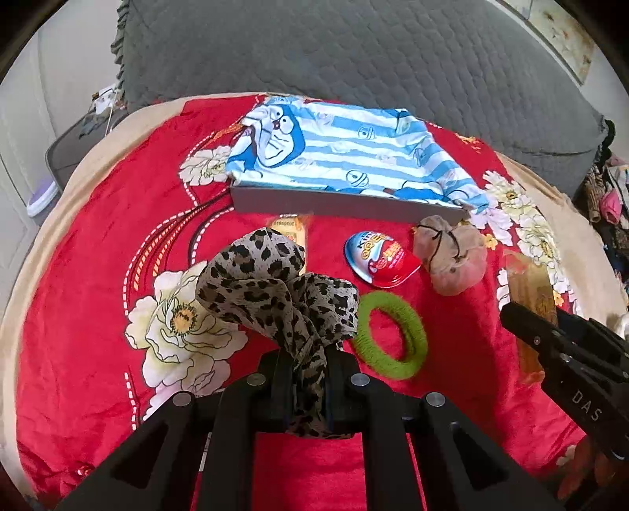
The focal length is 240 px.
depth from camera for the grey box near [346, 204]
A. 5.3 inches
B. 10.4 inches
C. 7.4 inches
B. 10.4 inches
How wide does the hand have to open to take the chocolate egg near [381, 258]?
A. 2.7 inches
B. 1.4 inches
A. 2.7 inches
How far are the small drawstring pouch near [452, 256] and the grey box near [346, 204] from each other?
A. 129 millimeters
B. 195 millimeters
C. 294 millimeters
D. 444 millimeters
A. 129 millimeters
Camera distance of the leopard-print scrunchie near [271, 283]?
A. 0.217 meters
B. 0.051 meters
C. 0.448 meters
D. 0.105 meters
D. 0.105 meters
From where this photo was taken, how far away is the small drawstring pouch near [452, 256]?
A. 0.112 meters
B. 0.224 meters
B. 0.224 meters
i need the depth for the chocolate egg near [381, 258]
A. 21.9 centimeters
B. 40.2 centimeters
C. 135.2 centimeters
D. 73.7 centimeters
A. 21.9 centimeters
